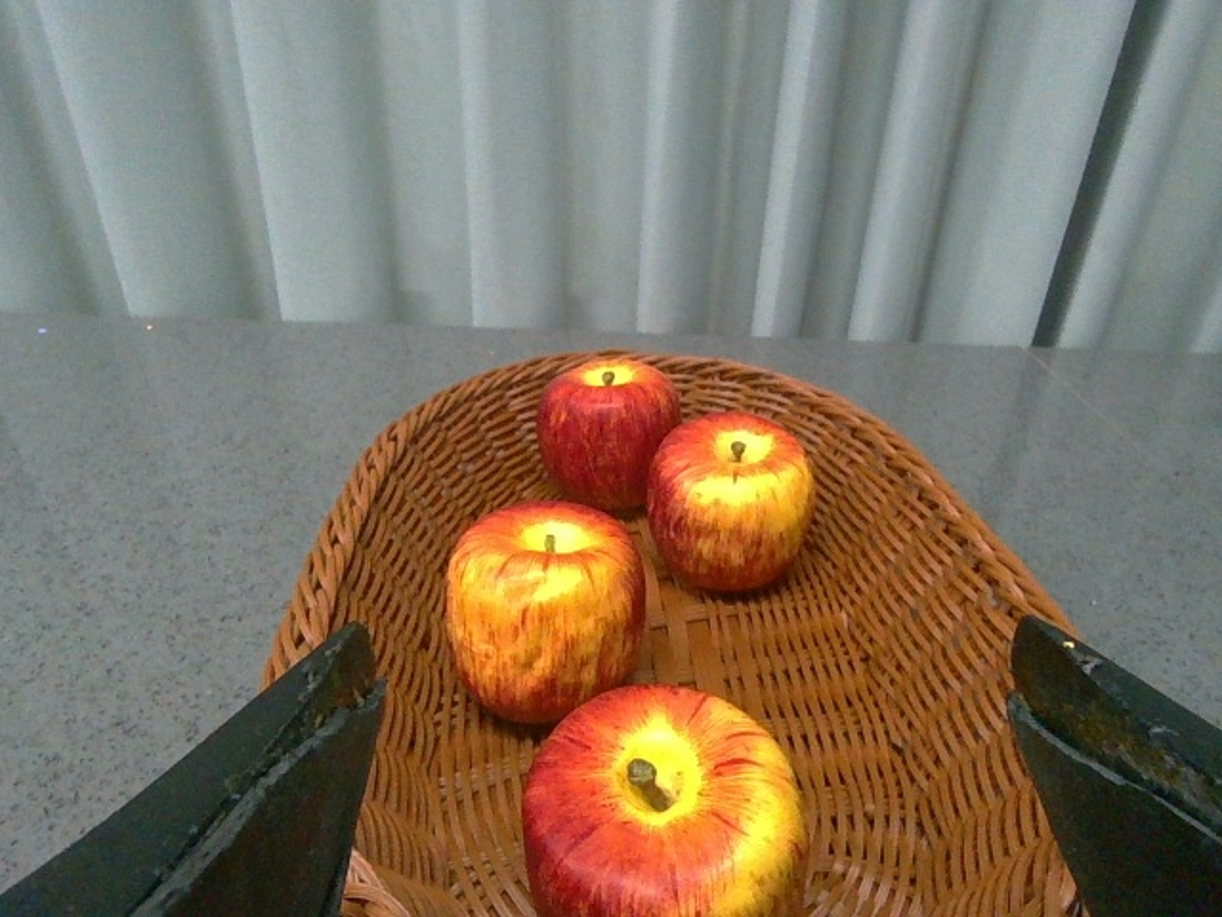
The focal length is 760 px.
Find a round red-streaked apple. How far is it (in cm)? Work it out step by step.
Pixel: (659, 797)
Edges: (524, 800), (800, 800)
Span in the image = 800 - 524 = 276 px
Physical span ≈ 6.4 cm
Depth = focal length × physical span / span in the image = 760 × 6.4 / 276 = 17.6 cm
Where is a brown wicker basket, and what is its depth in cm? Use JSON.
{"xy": [871, 660], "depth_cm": 29.4}
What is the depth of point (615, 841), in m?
0.164
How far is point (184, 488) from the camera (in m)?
0.418
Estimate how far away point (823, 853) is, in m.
0.227
